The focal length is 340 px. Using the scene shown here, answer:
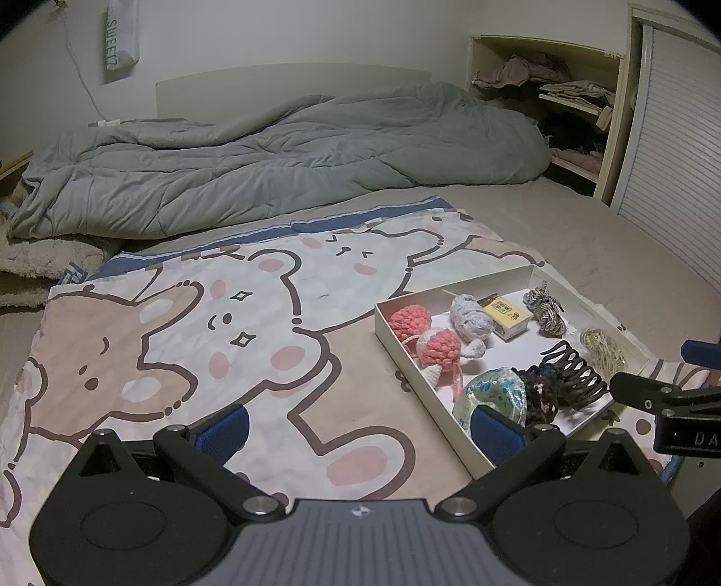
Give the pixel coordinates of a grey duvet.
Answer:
(280, 158)

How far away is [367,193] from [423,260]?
389 millimetres

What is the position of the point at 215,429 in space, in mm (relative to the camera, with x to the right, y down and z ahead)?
(-50, 34, 105)

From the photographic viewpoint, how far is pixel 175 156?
76.6 cm

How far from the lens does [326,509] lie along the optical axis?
0.197ft

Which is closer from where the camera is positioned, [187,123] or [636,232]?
[636,232]

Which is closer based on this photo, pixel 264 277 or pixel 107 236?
pixel 264 277

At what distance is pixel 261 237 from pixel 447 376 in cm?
48.5

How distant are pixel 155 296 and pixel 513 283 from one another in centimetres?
62.8

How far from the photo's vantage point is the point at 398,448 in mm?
337

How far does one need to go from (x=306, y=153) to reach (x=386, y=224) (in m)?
0.394

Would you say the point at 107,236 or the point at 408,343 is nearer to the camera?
the point at 408,343

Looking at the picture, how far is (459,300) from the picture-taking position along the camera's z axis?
0.470m

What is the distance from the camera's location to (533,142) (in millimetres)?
1033

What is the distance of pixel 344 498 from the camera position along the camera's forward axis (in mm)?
293

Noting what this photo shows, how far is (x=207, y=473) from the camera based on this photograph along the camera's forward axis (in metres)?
0.070

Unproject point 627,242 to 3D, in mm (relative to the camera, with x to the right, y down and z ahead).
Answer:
(827, -269, 774)

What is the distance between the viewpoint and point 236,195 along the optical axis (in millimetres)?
742

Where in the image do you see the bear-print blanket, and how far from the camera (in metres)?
(253, 316), 0.488 metres
